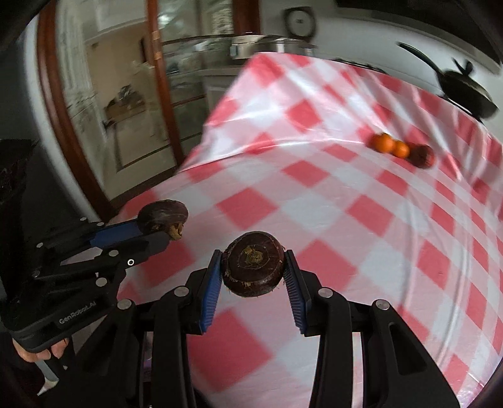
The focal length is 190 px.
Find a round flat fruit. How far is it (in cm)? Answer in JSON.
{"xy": [252, 267], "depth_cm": 10.2}
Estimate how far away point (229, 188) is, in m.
0.25
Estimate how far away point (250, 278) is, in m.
0.10
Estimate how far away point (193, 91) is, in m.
1.21
